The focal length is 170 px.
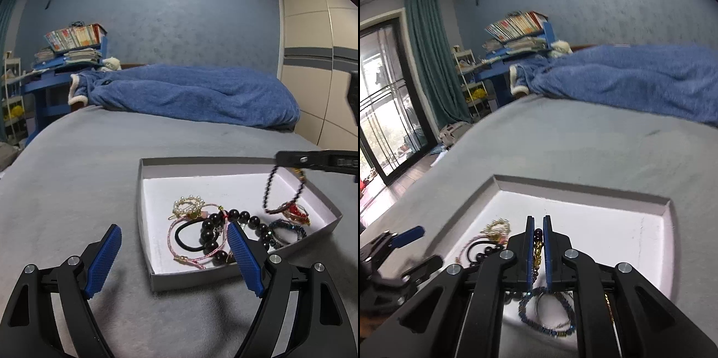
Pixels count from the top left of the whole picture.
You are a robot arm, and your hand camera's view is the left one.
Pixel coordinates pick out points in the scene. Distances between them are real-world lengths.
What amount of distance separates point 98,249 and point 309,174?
517 mm

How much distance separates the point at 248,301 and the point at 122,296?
0.366 feet

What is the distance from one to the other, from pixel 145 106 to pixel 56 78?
2.832 feet

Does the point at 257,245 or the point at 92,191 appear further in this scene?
the point at 92,191

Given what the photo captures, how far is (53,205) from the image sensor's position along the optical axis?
187 mm

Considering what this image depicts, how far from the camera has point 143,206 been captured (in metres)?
0.203

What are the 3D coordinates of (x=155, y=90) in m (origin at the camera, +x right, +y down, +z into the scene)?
(-0.125, -0.483, 0.825)

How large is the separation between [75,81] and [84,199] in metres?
0.791

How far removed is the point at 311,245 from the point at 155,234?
0.679 feet

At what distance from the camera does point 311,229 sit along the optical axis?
0.194 metres

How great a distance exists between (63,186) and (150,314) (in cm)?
22.8

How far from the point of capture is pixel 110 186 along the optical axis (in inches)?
9.67

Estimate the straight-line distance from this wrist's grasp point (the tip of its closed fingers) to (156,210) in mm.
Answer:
85

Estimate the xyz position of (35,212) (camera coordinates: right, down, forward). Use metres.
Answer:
(-0.195, 0.045, 0.166)

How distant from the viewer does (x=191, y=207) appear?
0.710ft

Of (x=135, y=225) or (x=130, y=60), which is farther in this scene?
(x=130, y=60)

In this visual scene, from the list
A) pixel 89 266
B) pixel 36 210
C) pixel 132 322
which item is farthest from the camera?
pixel 36 210

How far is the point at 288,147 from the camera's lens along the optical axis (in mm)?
591

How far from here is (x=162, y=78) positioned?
950mm

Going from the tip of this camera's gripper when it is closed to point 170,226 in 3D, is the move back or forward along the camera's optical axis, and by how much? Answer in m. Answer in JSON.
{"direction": "forward", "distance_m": 0.060}

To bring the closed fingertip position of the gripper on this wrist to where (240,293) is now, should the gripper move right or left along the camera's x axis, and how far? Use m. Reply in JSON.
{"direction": "right", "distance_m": 0.060}

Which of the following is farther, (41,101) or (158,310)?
(41,101)

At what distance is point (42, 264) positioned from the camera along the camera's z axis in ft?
0.373

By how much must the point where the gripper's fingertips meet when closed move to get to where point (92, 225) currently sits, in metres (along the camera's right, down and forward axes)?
(-0.098, 0.017, 0.046)

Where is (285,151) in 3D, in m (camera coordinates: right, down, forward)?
(0.115, -0.030, 0.156)

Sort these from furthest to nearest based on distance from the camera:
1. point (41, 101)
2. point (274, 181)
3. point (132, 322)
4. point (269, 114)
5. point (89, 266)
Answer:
point (41, 101) > point (269, 114) > point (274, 181) > point (132, 322) > point (89, 266)

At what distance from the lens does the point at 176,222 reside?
0.642 ft
